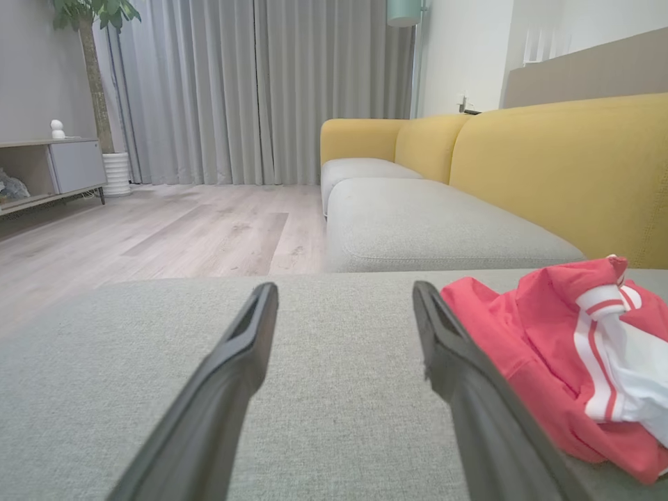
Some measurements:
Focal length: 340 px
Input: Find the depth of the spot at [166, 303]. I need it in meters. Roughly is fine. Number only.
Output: 0.4
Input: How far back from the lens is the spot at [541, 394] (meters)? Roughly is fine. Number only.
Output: 0.2
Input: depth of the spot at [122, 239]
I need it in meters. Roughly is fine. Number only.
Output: 1.9
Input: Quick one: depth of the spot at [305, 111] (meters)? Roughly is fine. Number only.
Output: 3.6
